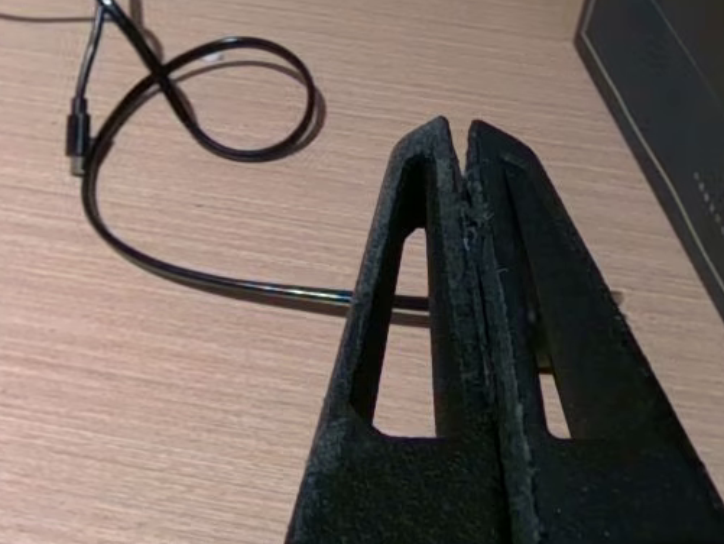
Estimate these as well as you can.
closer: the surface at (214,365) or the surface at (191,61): The surface at (214,365).
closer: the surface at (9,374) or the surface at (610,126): The surface at (9,374).
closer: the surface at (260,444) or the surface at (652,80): The surface at (260,444).
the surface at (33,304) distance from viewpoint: 30.8 cm.
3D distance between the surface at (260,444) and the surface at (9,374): 8.1 cm.
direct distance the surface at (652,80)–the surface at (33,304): 23.5 cm.
